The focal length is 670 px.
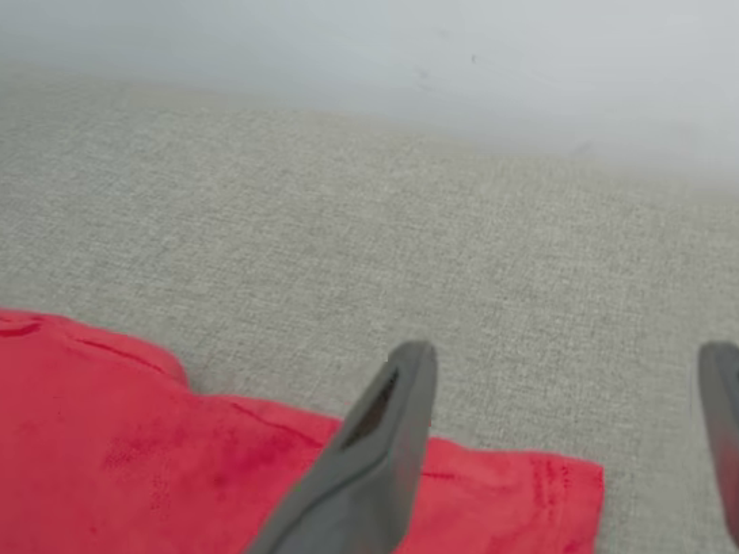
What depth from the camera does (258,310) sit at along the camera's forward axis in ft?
0.860

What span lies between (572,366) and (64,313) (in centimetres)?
18.2

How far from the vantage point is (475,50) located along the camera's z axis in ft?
1.554

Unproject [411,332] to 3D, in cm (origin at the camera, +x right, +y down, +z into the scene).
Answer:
(1.5, 2.0, 24.7)

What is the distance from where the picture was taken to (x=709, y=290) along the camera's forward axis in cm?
24.9

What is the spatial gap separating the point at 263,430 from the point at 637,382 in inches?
4.91

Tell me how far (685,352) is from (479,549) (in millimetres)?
108

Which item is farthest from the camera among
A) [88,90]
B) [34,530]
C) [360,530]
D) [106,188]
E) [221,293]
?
[88,90]

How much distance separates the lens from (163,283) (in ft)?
0.914

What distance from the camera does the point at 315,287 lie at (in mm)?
268

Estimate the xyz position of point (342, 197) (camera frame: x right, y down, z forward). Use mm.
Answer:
(-10, -36, 316)

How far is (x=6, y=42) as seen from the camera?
2.176ft

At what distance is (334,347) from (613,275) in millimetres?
115

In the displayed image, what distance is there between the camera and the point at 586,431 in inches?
8.20

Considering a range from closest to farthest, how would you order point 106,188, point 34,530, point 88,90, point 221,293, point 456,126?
1. point 34,530
2. point 221,293
3. point 106,188
4. point 88,90
5. point 456,126

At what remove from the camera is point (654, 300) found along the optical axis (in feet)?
0.814

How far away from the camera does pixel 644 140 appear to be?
0.456 m

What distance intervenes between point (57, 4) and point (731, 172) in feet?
1.764

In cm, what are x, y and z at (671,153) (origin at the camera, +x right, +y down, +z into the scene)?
(21.6, -9.3, 45.3)

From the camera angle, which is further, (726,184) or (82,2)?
(82,2)

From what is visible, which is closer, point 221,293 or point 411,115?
point 221,293

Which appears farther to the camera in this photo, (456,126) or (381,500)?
(456,126)

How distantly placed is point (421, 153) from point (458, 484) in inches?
7.79
